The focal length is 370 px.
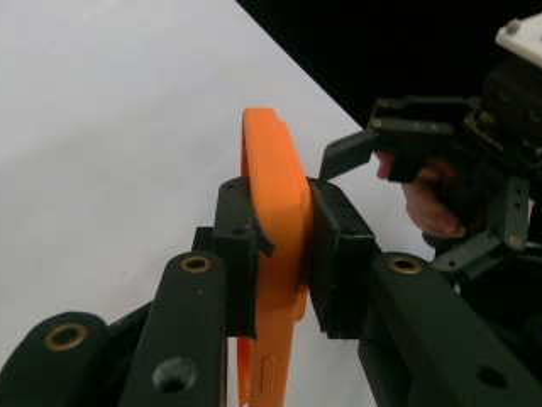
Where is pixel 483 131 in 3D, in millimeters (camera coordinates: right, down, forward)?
(125, -42, 227)

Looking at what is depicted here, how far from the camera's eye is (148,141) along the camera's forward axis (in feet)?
0.972

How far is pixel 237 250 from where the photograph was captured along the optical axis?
7.6 cm

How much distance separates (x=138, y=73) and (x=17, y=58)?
0.097 m

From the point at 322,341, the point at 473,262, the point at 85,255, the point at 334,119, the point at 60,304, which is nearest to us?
the point at 473,262

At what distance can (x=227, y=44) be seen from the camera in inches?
17.44

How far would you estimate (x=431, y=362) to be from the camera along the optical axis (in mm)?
51

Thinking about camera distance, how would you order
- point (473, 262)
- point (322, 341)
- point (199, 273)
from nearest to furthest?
point (199, 273)
point (473, 262)
point (322, 341)

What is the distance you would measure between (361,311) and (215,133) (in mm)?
294

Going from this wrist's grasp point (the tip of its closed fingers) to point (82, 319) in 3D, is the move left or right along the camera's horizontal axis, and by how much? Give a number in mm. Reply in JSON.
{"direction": "left", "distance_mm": 32}

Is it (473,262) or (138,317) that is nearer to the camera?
(138,317)

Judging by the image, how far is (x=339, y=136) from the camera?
1.601 ft

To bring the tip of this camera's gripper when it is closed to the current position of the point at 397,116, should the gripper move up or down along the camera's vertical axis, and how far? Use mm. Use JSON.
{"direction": "up", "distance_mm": 60}

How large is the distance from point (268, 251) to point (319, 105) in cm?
43.8

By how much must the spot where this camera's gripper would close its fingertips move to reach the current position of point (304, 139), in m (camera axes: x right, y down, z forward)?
(0.038, -0.076, 0.322)

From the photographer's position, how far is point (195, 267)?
0.073 meters

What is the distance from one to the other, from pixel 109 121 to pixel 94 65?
0.060 meters

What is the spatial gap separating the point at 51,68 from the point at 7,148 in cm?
8.7

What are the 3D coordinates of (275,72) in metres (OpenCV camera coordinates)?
(0.005, -0.170, 0.477)

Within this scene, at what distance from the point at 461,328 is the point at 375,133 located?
0.186 m

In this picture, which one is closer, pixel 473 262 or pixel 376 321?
pixel 376 321

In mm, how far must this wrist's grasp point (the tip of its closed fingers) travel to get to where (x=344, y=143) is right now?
125

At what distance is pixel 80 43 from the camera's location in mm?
305

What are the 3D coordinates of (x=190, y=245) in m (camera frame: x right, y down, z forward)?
(-0.060, 0.031, 0.271)

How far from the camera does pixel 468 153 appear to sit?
227 millimetres

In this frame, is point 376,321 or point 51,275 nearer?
point 376,321

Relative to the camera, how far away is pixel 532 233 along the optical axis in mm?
204
